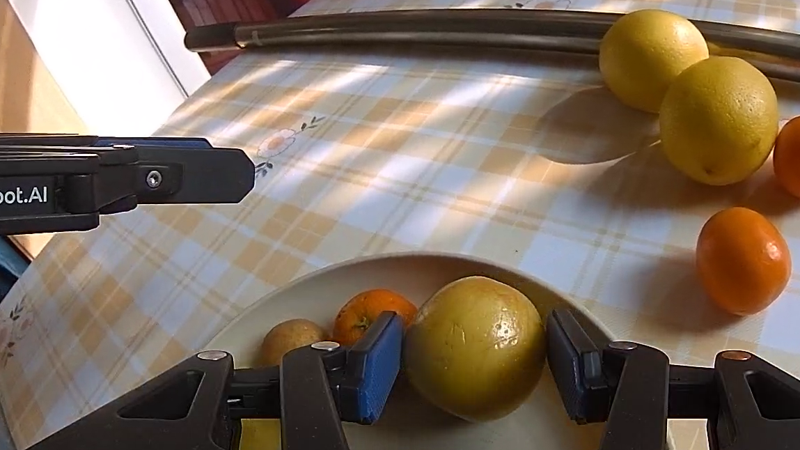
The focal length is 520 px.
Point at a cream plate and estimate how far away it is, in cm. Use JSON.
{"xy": [332, 287], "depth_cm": 20.6}
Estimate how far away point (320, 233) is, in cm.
26.7
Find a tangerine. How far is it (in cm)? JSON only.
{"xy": [744, 261], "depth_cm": 16.1}
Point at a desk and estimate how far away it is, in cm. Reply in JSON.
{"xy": [429, 160], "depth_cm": 28.6}
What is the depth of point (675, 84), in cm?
21.1
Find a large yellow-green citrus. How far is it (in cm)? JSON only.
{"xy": [476, 346], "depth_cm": 12.0}
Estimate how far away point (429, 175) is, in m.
0.278
